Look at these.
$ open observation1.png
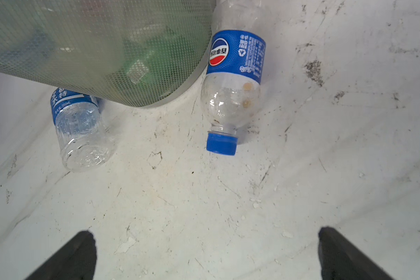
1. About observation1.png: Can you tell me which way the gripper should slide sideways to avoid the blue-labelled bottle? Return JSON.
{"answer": "right"}
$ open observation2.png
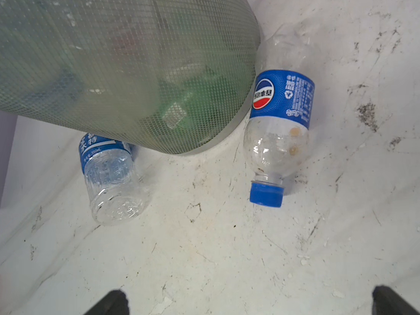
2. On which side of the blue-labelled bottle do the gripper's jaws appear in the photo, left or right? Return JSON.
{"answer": "right"}
